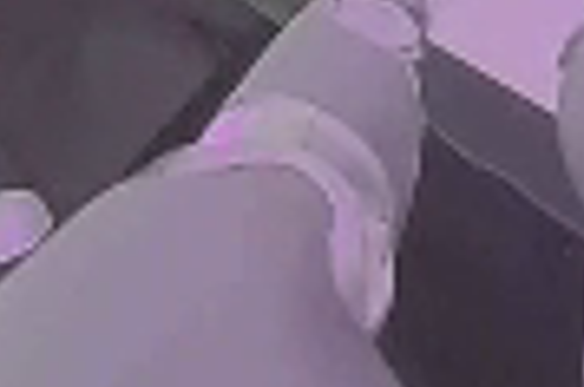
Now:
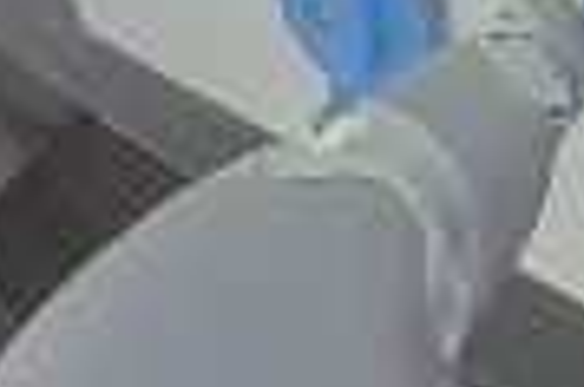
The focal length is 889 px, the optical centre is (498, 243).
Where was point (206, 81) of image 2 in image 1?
[483, 57]
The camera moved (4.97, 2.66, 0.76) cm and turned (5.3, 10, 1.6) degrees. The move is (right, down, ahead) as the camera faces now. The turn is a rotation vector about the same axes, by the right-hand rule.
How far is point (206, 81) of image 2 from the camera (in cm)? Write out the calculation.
In image 1: (483, 57)
Lens distortion: too large to triangulate
Depth by eye ≈ 35.5 cm
